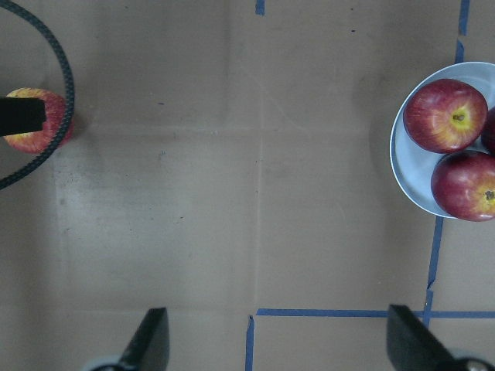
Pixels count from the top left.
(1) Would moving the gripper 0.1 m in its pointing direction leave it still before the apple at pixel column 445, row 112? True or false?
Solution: True.
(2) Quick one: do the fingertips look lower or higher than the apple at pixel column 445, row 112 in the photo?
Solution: In the photo, the fingertips appear lower than the apple at pixel column 445, row 112.
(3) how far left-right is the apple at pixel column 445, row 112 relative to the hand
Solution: Compared with the fingertips, the apple at pixel column 445, row 112 sits off to the side by 7.3 in to the right.
